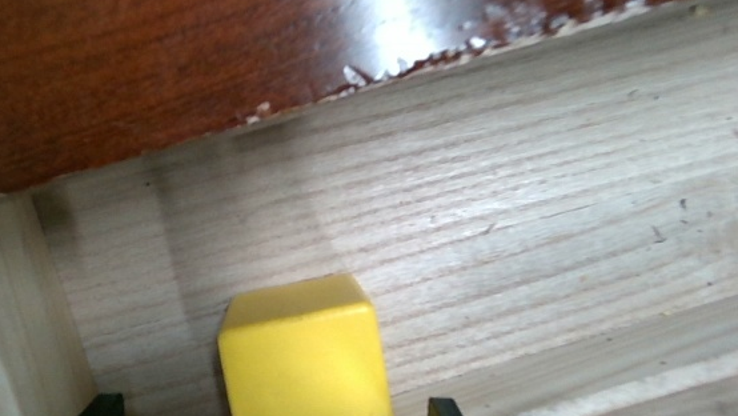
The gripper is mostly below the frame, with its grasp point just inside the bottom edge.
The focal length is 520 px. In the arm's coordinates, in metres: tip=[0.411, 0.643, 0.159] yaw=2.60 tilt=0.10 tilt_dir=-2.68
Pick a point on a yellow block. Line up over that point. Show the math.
Yellow block: pixel (301, 347)
Going straight down, the gripper lands at: (281, 408)
Gap right in the image ≈ 0.006 m
Gap up in the image ≈ 0.020 m
Image right, in the arm's axes = (cos(yaw), sin(yaw)) = (cos(2.60), sin(2.60)) = (-0.857, 0.516)
Image up, in the arm's axes = (-sin(yaw), cos(yaw)) = (-0.516, -0.857)
Move = gap right · image right + gap up · image up = 0.006 · (-0.857, 0.516) + 0.020 · (-0.516, -0.857) = (-0.015, -0.014) m
Target = tip + move = (0.411, 0.643) + (-0.015, -0.014) = (0.396, 0.629) m
Length of the move = √((-0.015)² + (-0.014)²) = 0.021 m
Lined up to begin with (within 0.02 m)? 0.021 ≥ 0.02, so no
